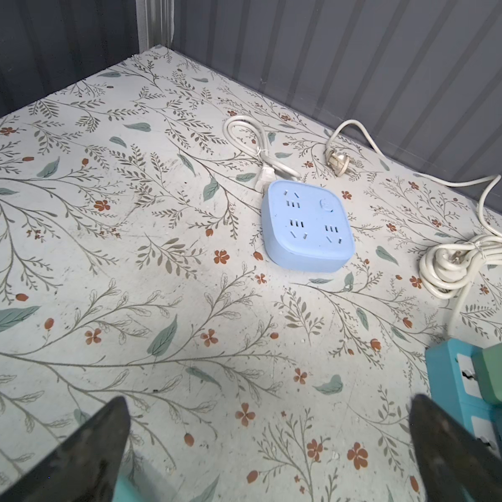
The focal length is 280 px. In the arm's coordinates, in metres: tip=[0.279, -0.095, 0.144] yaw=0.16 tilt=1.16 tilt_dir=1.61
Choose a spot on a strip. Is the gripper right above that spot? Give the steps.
Strip: pixel (449, 373)
Where the gripper would land: (213, 455)
Error right in the picture: about 0.202 m
Error up in the picture: about 0.059 m
Picture right, in the arm's axes = (cos(yaw), sin(yaw)) = (cos(0.16), sin(0.16)) = (0.987, 0.159)
Picture up, in the arm's axes = (-sin(yaw), cos(yaw)) = (-0.159, 0.987)
Move = error right * picture right + error up * picture up = 0.202 * (0.987, 0.159) + 0.059 * (-0.159, 0.987) = (0.190, 0.090) m
Goal = tip + move = (0.279, -0.095) + (0.190, 0.090) = (0.469, -0.005) m
Length of the move = sqrt(0.190^2 + 0.090^2) = 0.210 m
Lined up (within 0.02 m)? 0.210 >= 0.02, so no
